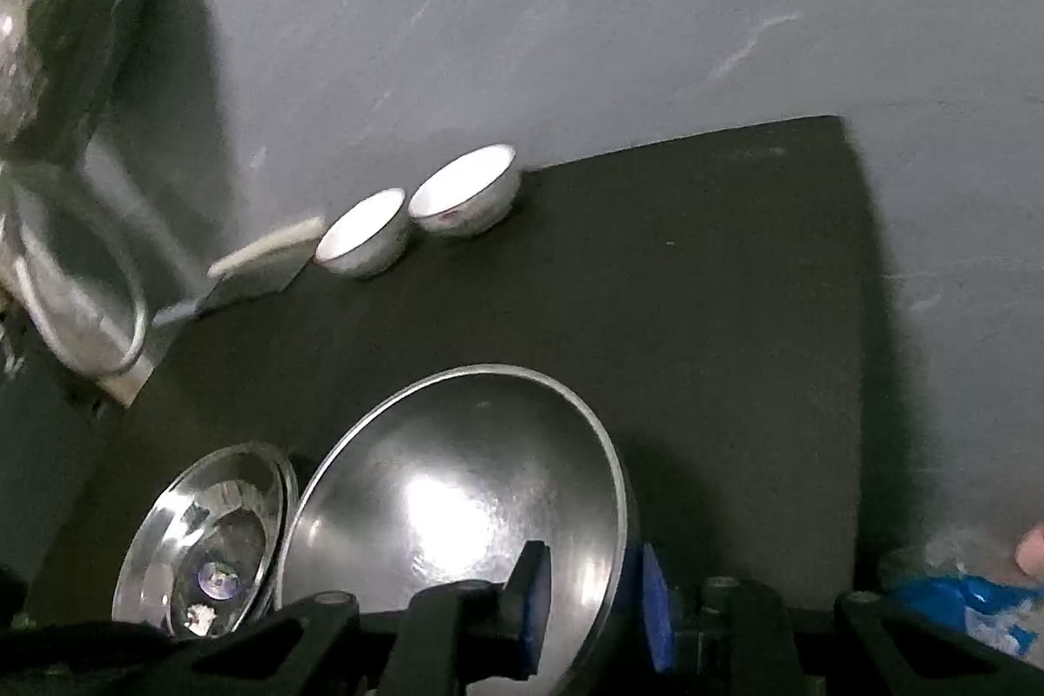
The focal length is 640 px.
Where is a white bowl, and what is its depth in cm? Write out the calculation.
Location: (475, 208)
Edge pixels: (419, 226), (516, 166)
Apparent size = sqrt((516 - 419)^2 + (226 - 166)^2) = 114 px
Real size: about 7.4 cm
Depth = focal length * real size / apparent size = 640 * 7.4 / 114 = 41.5 cm
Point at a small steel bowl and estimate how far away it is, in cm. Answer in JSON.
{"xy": [195, 572], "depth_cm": 31.6}
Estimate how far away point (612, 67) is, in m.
0.371
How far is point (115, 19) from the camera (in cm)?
35.3
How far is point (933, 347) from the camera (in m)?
0.460
